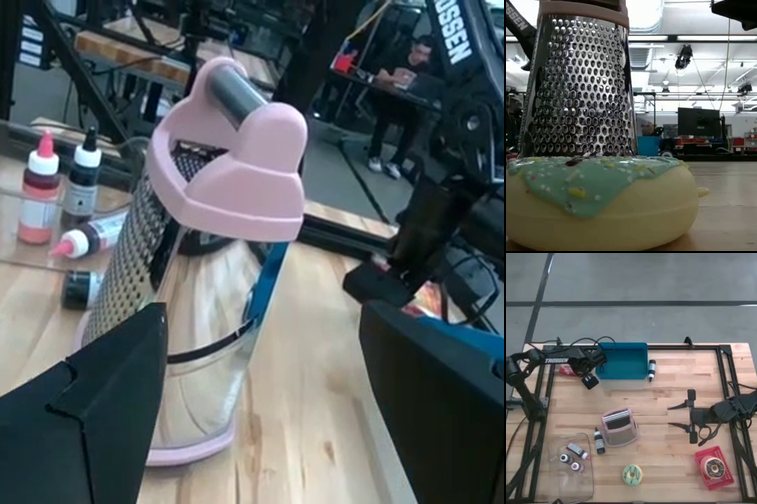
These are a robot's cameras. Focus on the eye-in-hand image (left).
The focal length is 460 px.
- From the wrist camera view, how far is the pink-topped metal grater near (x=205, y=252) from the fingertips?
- ~14.6 centimetres
